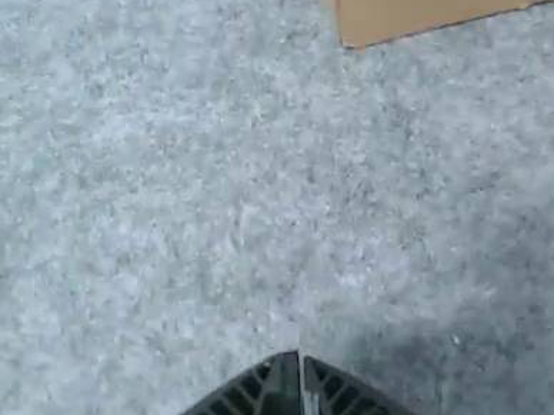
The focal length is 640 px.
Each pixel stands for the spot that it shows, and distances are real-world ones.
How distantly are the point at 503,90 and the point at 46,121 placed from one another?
0.512ft

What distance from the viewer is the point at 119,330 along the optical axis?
0.621ft

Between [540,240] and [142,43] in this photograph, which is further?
[142,43]

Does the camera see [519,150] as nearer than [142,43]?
Yes

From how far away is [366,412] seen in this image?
10.9cm

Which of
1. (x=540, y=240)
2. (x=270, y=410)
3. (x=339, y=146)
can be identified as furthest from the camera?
(x=339, y=146)

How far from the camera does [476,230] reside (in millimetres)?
190

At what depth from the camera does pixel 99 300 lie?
0.195 m

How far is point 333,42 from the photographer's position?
237 millimetres

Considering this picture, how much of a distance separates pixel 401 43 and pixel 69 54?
0.396 ft

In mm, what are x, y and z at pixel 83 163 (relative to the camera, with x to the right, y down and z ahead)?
(-63, -14, 222)

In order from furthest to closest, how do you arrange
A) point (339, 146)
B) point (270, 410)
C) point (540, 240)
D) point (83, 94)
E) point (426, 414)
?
point (83, 94)
point (339, 146)
point (540, 240)
point (426, 414)
point (270, 410)

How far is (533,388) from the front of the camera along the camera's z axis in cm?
16.4

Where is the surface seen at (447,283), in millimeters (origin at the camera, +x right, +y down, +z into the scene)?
(49, 22, 182)

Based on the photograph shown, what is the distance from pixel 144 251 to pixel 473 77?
0.405ft

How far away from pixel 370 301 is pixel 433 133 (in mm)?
63

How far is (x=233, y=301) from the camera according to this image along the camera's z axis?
0.189 metres

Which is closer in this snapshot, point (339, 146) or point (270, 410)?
point (270, 410)

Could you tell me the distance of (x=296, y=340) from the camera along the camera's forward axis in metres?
0.180

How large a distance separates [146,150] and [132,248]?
0.037 meters

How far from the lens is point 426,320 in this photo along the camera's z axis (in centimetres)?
17.8

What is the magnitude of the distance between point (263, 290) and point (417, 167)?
2.49 inches

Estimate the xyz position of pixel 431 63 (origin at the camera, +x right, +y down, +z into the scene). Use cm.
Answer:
(5.4, -5.0, 22.6)
